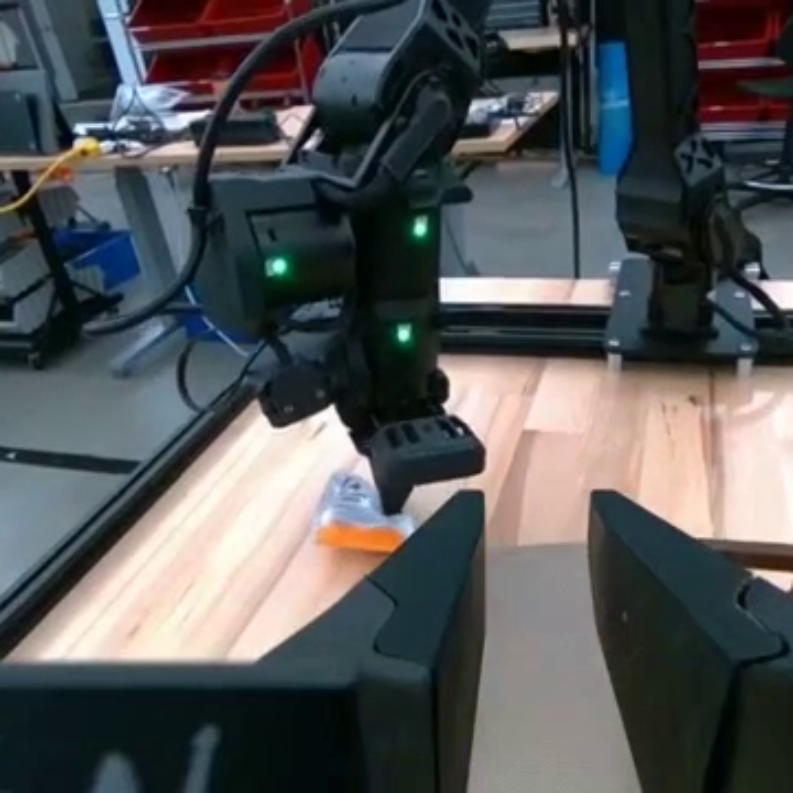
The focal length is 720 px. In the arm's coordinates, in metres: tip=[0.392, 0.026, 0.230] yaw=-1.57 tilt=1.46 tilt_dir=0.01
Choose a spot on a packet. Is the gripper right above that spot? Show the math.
Packet: pixel (353, 525)
Going straight down, the gripper lands: below the picture
Error right in the picture ~ -0.103 m
Error up in the picture ~ 0.281 m
Picture right, in the arm's axes = (cos(yaw), sin(yaw)) = (cos(-1.57), sin(-1.57)) = (0.001, -1.000)
Picture up, in the arm's axes = (-sin(yaw), cos(yaw)) = (1.000, 0.001)
Move = error right * picture right + error up * picture up = -0.103 * (0.001, -1.000) + 0.281 * (1.000, 0.001) = (0.281, 0.103) m
Goal = tip + move = (0.392, 0.026) + (0.281, 0.103) = (0.673, 0.129) m
Length of the move = sqrt(0.281**2 + 0.103**2) = 0.299 m
Lined up (within 0.02 m)? 0.299 >= 0.02, so no
